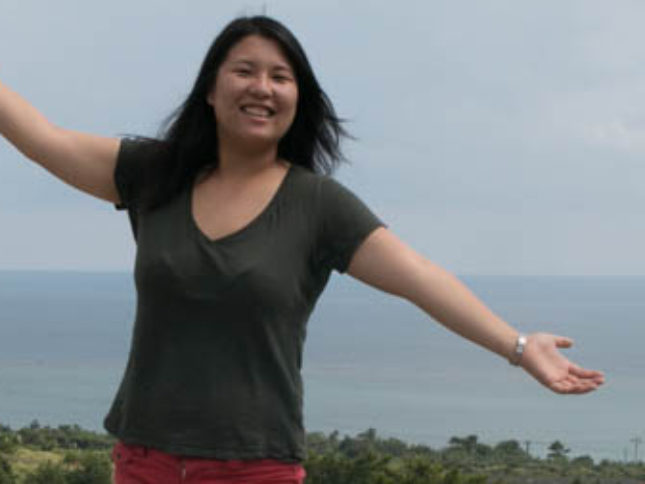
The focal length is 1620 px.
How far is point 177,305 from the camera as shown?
9.49 ft

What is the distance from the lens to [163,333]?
2907 mm

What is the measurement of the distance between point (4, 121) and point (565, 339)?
116 centimetres

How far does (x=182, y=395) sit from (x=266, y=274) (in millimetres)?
263

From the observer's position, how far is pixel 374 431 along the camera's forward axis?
77.4 metres

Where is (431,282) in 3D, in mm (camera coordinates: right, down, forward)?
(193, 72, 2885)

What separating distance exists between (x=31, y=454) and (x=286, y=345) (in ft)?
146

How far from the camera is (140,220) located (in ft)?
10.1

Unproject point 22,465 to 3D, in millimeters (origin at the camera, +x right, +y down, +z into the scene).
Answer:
(-7956, 5929, 42389)

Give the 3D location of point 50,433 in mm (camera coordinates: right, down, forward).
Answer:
(-9753, 6868, 57543)

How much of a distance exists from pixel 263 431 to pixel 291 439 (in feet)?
0.22

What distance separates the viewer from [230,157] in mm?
3063

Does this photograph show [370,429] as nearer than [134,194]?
No

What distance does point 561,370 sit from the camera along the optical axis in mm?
2702

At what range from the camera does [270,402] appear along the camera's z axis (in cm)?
286

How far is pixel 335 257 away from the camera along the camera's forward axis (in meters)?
2.99

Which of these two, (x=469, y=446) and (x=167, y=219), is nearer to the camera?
(x=167, y=219)

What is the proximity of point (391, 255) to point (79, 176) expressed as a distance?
652 millimetres

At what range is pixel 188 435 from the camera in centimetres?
287

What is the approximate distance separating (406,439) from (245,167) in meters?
77.6

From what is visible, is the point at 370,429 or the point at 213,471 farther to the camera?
the point at 370,429
